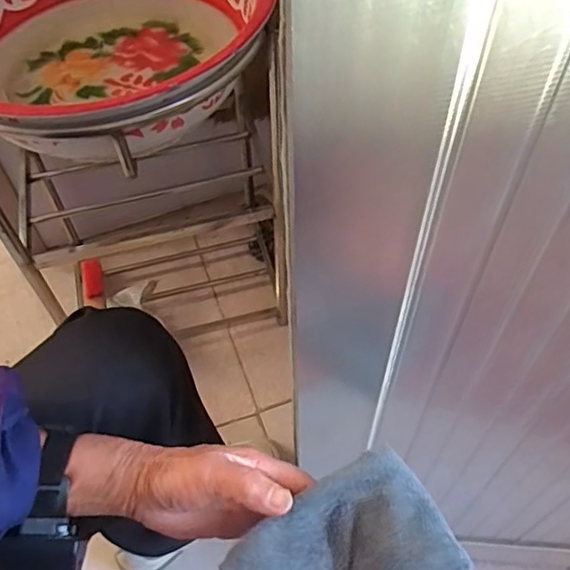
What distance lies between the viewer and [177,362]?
0.533 metres

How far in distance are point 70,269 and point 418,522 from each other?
91.2 cm

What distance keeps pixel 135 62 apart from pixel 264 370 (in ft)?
1.871

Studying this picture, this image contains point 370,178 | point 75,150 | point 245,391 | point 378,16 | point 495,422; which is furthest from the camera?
point 245,391

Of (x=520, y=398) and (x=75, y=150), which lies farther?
(x=75, y=150)

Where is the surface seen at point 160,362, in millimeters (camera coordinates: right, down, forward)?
(-112, 69, 510)

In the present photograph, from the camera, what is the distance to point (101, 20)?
2.442 feet

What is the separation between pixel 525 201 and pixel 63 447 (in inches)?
13.92

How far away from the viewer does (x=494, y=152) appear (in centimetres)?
24.7

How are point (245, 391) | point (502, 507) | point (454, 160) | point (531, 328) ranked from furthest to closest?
point (245, 391)
point (502, 507)
point (531, 328)
point (454, 160)

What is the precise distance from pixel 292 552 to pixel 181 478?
90 mm

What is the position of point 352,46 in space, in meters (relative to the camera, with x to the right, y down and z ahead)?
(0.023, -0.081, 0.199)

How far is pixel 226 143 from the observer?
37.48 inches

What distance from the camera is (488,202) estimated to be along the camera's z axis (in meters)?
0.271

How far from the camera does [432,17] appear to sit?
18.9cm

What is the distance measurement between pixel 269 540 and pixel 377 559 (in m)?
0.072

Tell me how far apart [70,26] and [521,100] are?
0.696 metres

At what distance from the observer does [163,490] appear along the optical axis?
40.7 centimetres

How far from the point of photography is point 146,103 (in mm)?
504

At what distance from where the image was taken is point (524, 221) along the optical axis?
0.280 m

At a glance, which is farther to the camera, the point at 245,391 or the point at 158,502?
the point at 245,391

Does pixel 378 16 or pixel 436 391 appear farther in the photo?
pixel 436 391

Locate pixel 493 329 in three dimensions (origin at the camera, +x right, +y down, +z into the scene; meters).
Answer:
(0.124, 0.026, 0.356)
